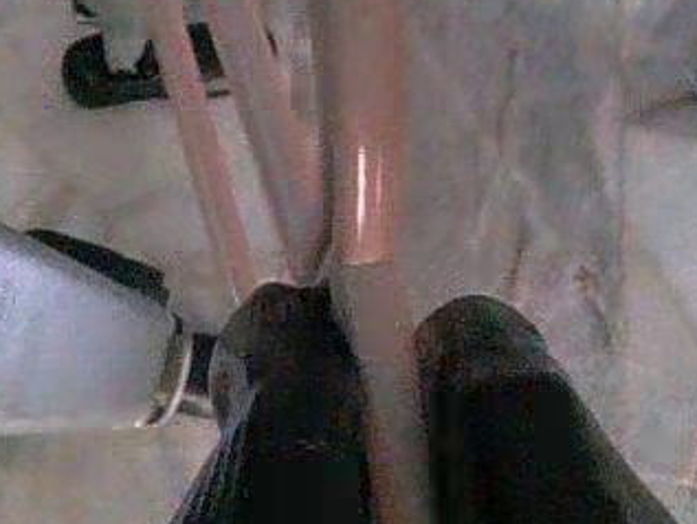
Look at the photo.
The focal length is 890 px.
Q: Between the spot at (410, 437) and the spot at (574, 285), what's closest to the camera?
A: spot at (410, 437)
Q: Depth to the spot at (29, 214), please. Use cm. Leave out the unit.
A: 77.9
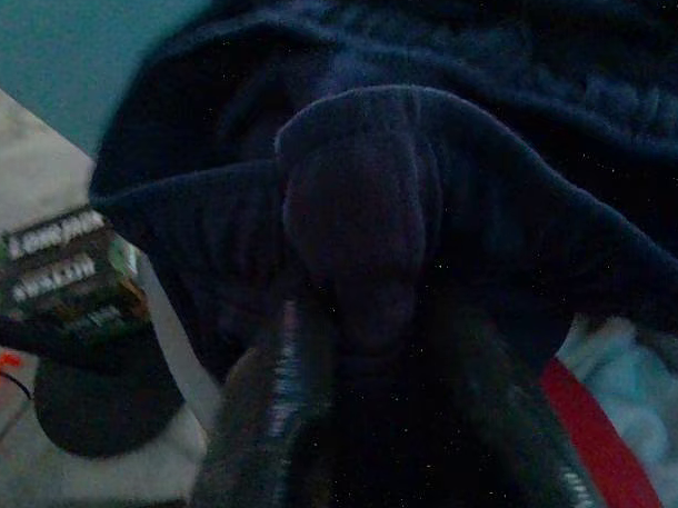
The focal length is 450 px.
Q: Between the spot at (611, 108) and the spot at (72, 50), what's closest to the camera?
A: spot at (611, 108)
Q: Depth to the spot at (41, 18), please. Use cm. Leave out the unit.
A: 22.9
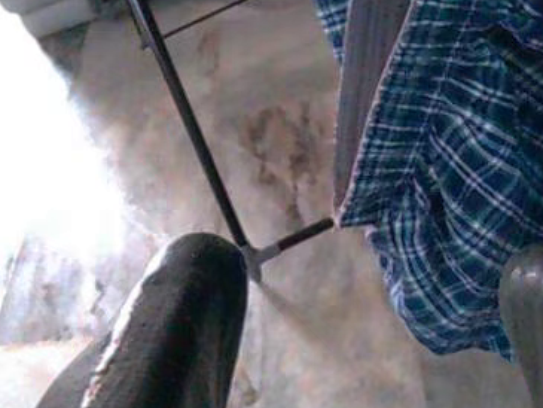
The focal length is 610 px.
Q: Between the spot at (142, 364) and the spot at (316, 110), what's closest to the camera?
A: spot at (142, 364)
Q: Depth to the spot at (130, 316), please. Use cm. Leave out the unit.
A: 7.3
